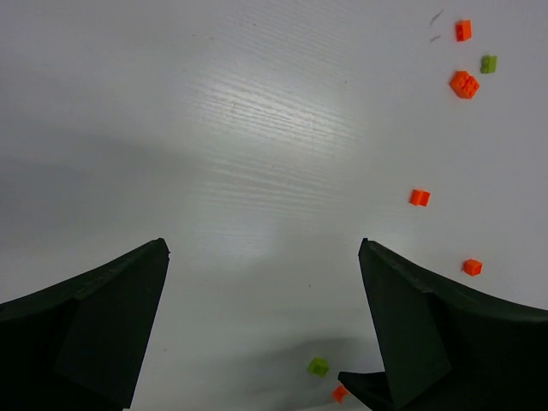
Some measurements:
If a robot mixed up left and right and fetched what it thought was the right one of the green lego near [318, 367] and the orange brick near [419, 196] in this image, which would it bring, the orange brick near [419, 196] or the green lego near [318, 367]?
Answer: The green lego
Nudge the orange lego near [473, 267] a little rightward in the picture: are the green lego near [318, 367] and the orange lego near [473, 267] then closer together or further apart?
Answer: Further apart
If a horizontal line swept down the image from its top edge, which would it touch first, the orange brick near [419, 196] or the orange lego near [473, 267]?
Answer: The orange brick
